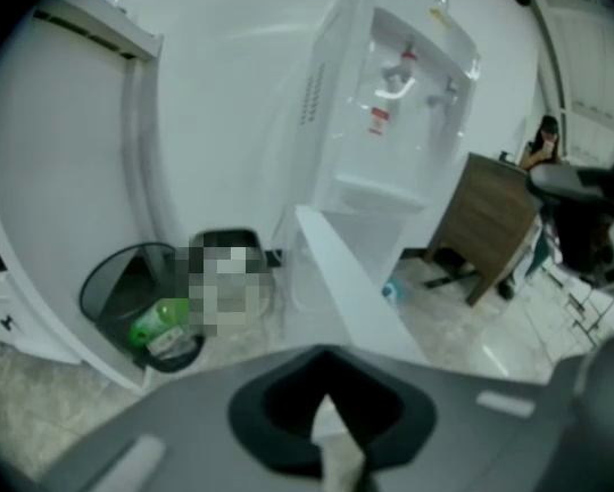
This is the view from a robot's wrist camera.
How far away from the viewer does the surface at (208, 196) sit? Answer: The depth is 21.2 inches.
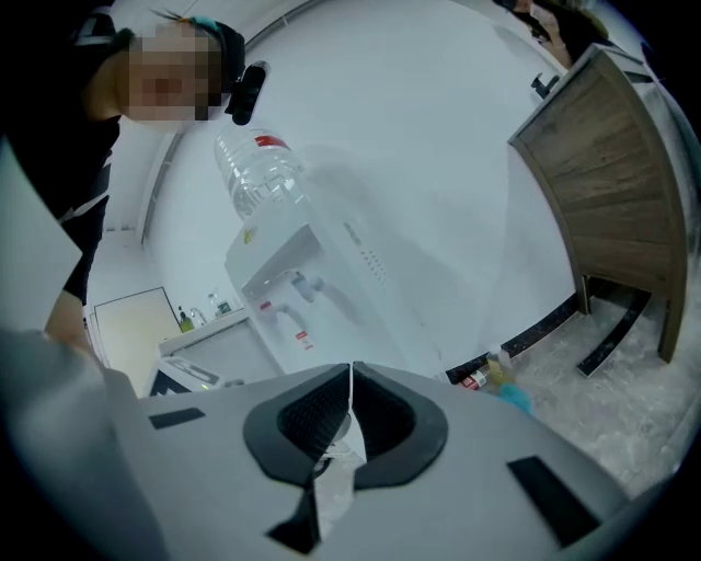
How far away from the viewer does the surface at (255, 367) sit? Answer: The depth is 28.2 inches.
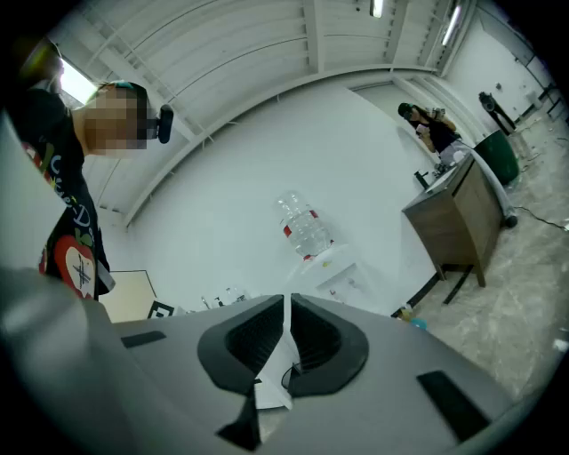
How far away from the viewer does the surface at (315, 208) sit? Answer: The depth is 42.1 inches.
